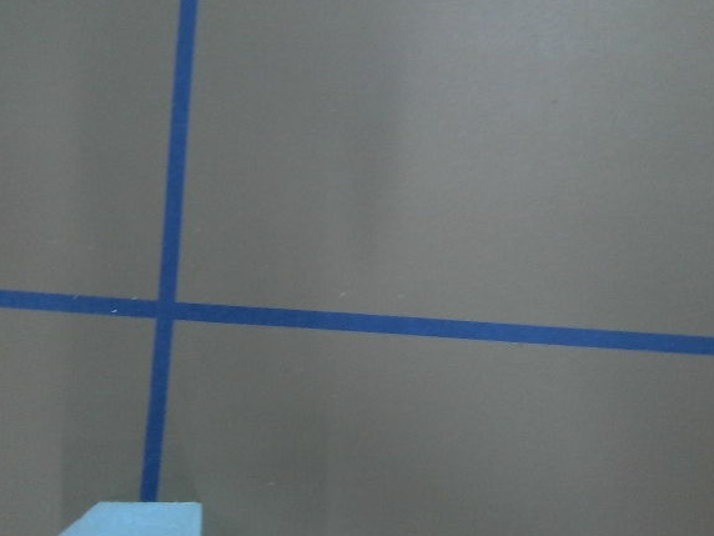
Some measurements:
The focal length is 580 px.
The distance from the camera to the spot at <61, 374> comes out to 32 cm.
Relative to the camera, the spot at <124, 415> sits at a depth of 32 cm.
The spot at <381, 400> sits 32 cm from the camera.
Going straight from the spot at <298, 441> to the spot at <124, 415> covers 10 cm.
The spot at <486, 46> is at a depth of 32 cm.
